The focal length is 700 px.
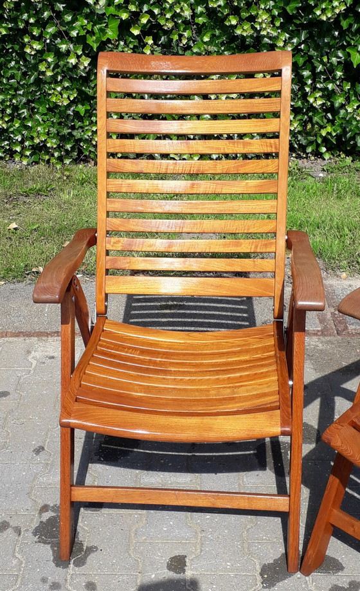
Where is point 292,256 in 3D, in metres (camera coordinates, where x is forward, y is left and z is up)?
(2.39, -0.38, 0.13)

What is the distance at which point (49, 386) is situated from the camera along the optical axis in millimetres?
3168

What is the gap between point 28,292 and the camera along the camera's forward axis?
3.89m

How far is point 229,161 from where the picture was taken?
8.98 feet

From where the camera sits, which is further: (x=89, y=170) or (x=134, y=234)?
(x=89, y=170)

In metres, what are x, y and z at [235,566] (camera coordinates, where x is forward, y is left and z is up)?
(2.24, -0.18, -0.87)

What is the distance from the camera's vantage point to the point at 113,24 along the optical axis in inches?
193

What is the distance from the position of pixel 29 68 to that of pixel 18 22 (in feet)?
1.04

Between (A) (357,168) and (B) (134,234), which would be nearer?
(B) (134,234)

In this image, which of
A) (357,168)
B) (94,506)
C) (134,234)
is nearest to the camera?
(94,506)

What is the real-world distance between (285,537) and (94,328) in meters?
1.00

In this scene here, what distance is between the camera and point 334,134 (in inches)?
207

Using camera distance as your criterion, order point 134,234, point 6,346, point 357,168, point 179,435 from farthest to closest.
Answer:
point 357,168, point 134,234, point 6,346, point 179,435

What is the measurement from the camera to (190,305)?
3.76m

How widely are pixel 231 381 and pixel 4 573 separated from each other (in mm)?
948

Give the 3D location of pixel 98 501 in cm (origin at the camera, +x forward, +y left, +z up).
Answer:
(226, 26, -67)

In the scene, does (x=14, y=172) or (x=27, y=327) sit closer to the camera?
(x=27, y=327)

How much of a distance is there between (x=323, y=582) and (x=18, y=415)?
144 centimetres

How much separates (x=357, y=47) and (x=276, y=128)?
2.69 metres

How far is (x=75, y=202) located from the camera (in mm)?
4789

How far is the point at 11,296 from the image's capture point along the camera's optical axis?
3854 millimetres

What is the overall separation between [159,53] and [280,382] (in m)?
3.60

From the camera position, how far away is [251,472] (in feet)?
8.73
